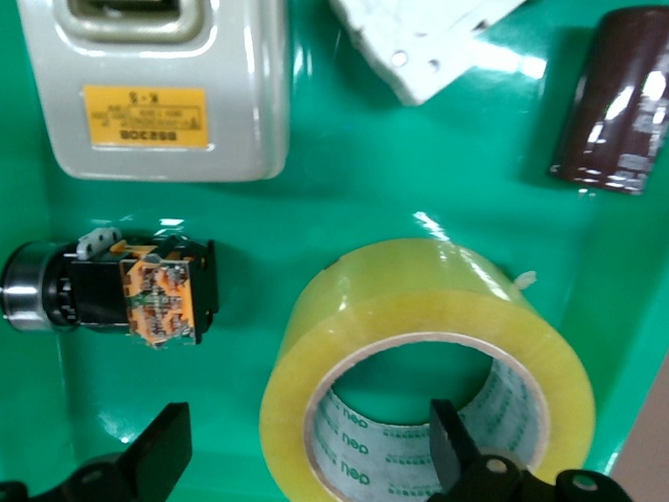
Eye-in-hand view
(1) Someone wants to drag the grey switch box at x=157, y=84 to the tape at x=423, y=357. Do they drag it right or left in the picture?
1. left
2. right
Solution: 2
(2) hey, quick one: if someone slid the tape at x=423, y=357 over to the grey switch box at x=157, y=84, would it be getting closer to the camera or farther from it?
1. closer
2. farther
Solution: 1
(3) To put the tape at x=423, y=357 at the grey switch box at x=157, y=84, which way in the frame must it move? Pick up or down.
1. down
2. up
Solution: 2
